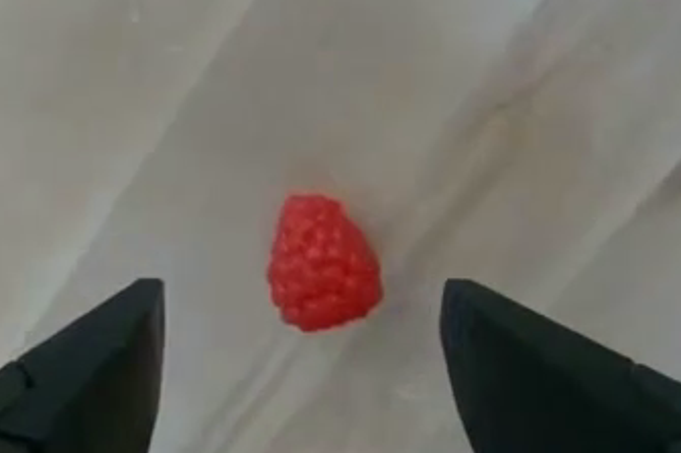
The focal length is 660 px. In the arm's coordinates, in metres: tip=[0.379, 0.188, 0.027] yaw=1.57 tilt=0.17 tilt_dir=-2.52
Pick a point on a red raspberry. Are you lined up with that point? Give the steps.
Red raspberry: at (326, 287)
Spot straight below the gripper: (319, 266)
Gap right in the image ≈ 0.001 m
Gap up in the image ≈ -0.005 m
Image right, in the arm's axes = (cos(yaw), sin(yaw)) = (cos(1.57), sin(1.57)) = (0.001, 1.000)
Image up, in the arm's axes = (-sin(yaw), cos(yaw)) = (-1.000, 0.001)
Move = gap right * image right + gap up * image up = 0.001 * (0.001, 1.000) + (-0.005) * (-1.000, 0.001) = (0.005, 0.001) m
Target = tip + move = (0.379, 0.188) + (0.005, 0.001) = (0.384, 0.189) m
Distance to move = sqrt(0.005^2 + 0.001^2) = 0.005 m
Lined up (within 0.02 m)? 0.005 < 0.02, so yes
